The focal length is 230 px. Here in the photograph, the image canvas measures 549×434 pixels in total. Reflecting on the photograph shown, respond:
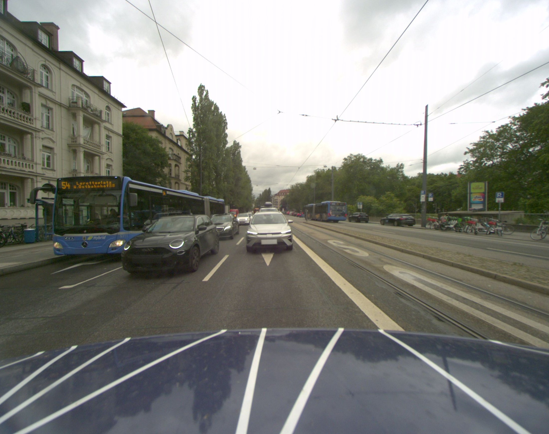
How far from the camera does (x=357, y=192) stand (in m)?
63.8

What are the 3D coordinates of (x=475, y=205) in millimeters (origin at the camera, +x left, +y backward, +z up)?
(-19090, -22532, 1071)

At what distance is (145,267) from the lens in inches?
197

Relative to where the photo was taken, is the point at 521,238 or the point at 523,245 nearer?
the point at 523,245

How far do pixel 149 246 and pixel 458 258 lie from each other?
8.60 metres

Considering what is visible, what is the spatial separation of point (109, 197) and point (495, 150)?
5633 centimetres

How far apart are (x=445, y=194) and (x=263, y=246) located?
87234 mm

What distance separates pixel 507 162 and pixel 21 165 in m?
62.9

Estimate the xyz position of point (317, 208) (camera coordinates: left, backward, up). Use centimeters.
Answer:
(-678, -3733, 145)

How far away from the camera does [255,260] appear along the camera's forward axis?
7775 millimetres

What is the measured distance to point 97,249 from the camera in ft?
23.2

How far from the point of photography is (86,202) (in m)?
7.35

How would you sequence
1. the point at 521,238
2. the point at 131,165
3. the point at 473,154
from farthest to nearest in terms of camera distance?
the point at 473,154 → the point at 131,165 → the point at 521,238

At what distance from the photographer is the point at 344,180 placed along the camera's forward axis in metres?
67.2

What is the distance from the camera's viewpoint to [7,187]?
17148mm

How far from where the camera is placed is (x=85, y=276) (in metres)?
6.31

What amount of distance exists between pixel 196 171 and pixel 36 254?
3206 cm

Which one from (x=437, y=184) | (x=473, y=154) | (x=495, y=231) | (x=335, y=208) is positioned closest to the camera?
(x=495, y=231)

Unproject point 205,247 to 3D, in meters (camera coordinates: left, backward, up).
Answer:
(2.17, -6.97, -0.96)

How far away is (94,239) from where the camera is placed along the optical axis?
7054mm

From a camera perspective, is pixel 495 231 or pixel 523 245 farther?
pixel 495 231

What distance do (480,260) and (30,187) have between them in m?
30.1

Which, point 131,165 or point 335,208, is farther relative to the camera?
point 131,165
